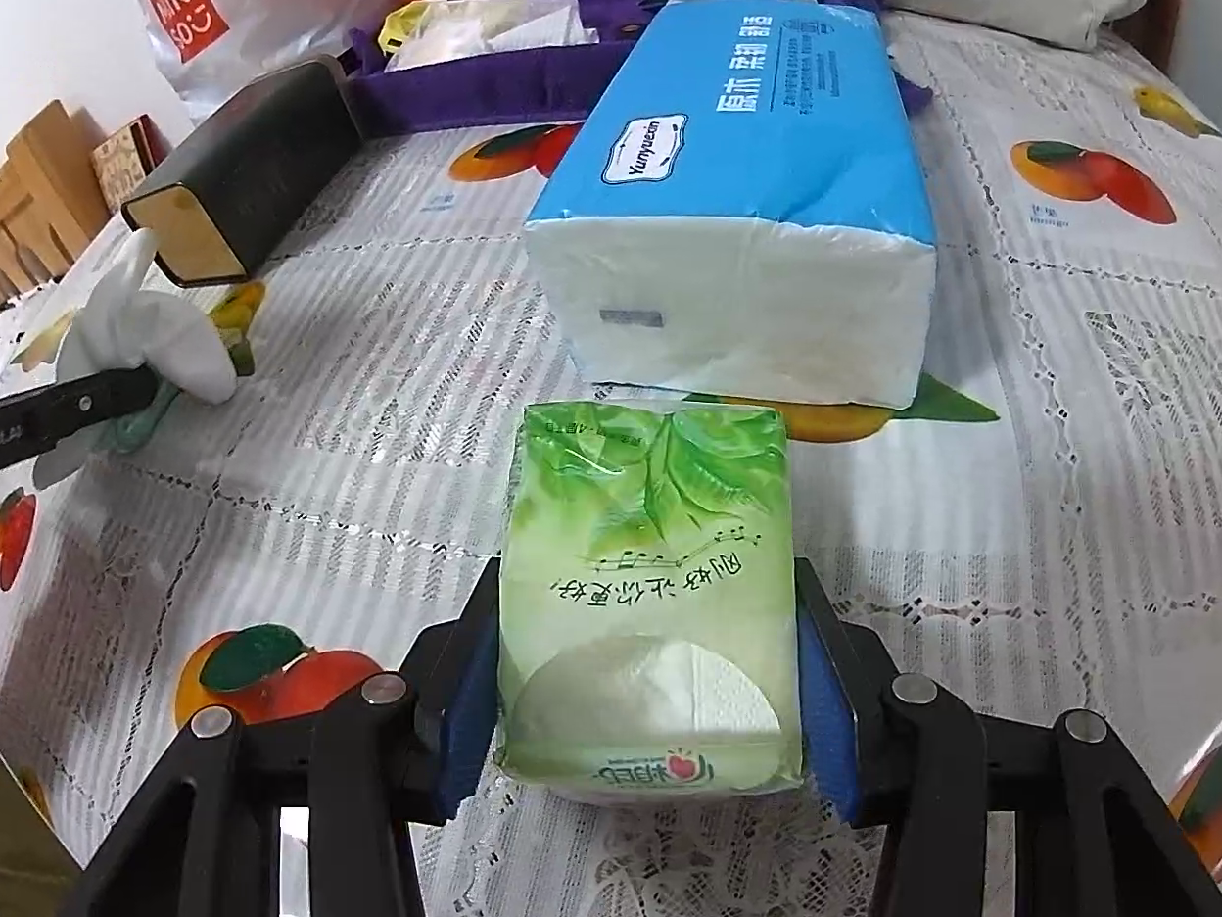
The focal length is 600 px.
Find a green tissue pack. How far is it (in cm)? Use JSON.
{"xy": [649, 675], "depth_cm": 9.2}
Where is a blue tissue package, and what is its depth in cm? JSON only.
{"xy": [731, 228], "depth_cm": 11.1}
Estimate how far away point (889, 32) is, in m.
0.29
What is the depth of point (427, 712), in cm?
7.3
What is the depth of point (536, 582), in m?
0.10
